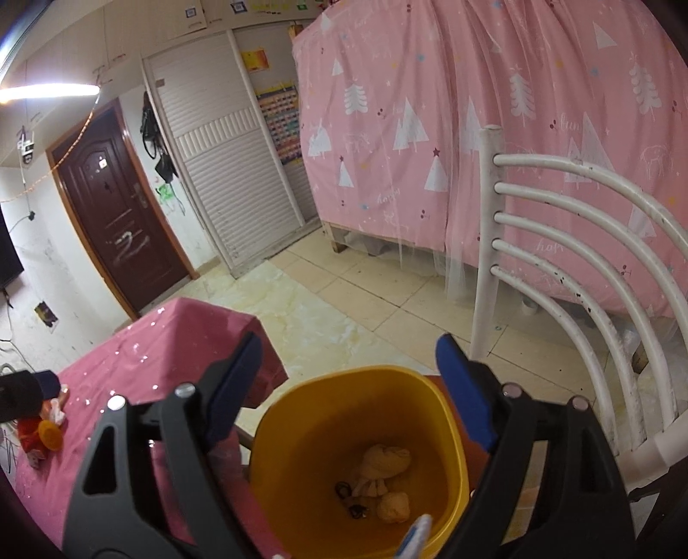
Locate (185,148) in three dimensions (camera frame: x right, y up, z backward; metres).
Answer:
(-1.181, 0.882, -1.497)

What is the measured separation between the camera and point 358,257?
1753 mm

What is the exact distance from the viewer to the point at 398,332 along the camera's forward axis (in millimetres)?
1139

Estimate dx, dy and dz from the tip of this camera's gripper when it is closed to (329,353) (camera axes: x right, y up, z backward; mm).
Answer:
(-87, -335, -1024)

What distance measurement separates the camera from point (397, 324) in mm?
1176

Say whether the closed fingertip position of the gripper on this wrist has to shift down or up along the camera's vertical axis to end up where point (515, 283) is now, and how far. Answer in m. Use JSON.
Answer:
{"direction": "up", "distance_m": 0.022}

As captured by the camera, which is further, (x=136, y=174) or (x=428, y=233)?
(x=136, y=174)

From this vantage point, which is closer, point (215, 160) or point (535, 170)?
point (535, 170)

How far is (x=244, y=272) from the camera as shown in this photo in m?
2.085

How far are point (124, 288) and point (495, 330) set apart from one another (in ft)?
9.833

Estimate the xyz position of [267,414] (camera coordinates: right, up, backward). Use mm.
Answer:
(-93, -165, -262)

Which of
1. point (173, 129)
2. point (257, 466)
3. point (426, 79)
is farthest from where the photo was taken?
point (173, 129)

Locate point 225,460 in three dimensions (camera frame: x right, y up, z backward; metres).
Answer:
(-0.114, -0.177, -0.180)

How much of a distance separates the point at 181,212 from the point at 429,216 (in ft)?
7.283

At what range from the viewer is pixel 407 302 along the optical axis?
4.168ft

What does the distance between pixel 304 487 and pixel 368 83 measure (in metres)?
1.408

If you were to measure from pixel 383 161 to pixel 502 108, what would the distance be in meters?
0.623

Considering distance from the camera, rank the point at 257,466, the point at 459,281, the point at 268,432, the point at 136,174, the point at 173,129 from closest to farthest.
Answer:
the point at 257,466, the point at 268,432, the point at 459,281, the point at 173,129, the point at 136,174

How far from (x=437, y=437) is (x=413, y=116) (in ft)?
3.603

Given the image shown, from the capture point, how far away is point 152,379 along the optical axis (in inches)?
7.69

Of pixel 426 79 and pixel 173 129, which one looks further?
pixel 173 129

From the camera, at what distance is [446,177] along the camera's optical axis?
0.927 m

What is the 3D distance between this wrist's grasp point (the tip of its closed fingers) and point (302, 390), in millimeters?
194

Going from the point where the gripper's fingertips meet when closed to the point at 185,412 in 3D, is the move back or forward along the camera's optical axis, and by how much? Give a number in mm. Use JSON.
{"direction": "back", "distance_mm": 68}

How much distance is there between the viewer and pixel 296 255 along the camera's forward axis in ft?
6.785

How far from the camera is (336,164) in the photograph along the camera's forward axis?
138.0 centimetres

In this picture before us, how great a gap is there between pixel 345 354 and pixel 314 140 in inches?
47.34
